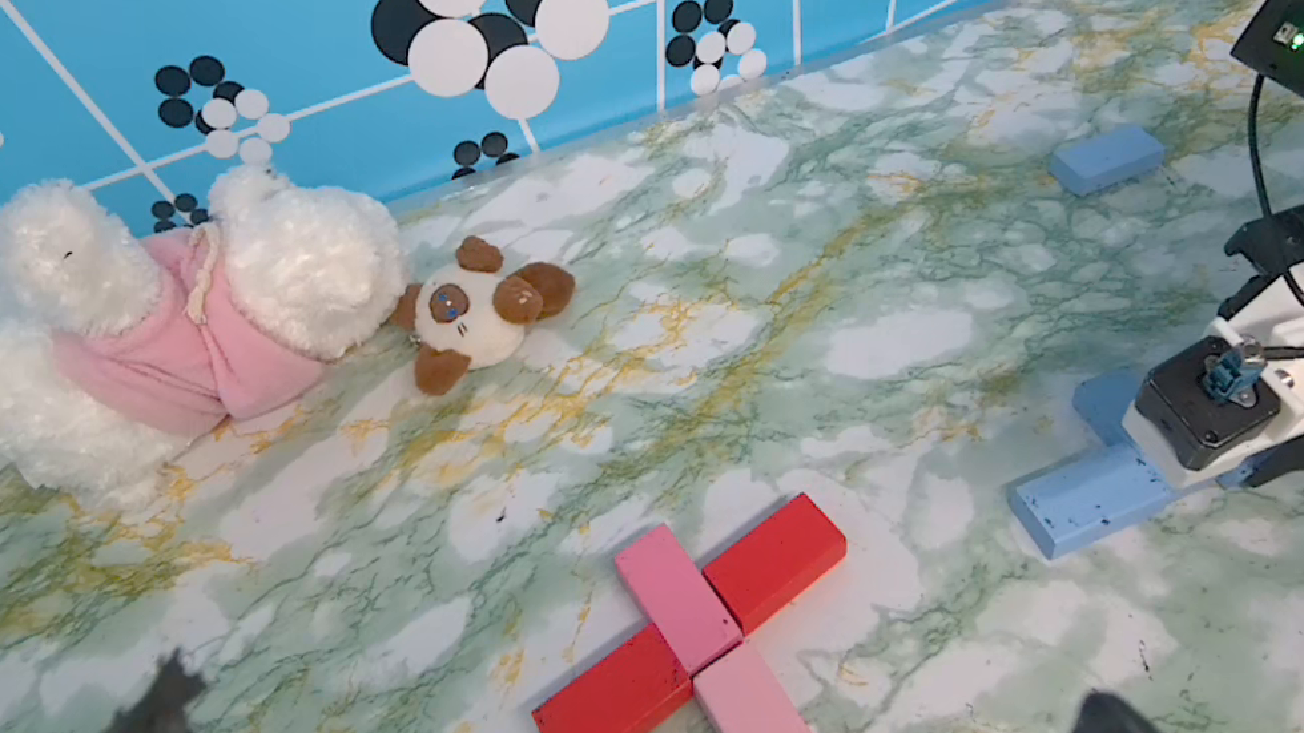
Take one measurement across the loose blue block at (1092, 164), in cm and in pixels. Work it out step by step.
Real span ≈ 6.8 cm
Edges: (1054, 177), (1160, 143)
Apparent span = √((1160 − 1054)² + (177 − 143)²) = 111 px
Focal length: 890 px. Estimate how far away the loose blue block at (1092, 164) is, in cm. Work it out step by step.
Distance = focal length × real span ÷ apparent span = 890 × 6.8 ÷ 111 = 54.5 cm
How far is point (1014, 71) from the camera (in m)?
0.654
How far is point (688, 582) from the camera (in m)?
0.400
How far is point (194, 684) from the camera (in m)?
0.409
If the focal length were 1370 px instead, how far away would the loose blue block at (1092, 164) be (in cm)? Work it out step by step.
Distance = focal length × real span ÷ apparent span = 1370 × 6.8 ÷ 111 = 83.9 cm
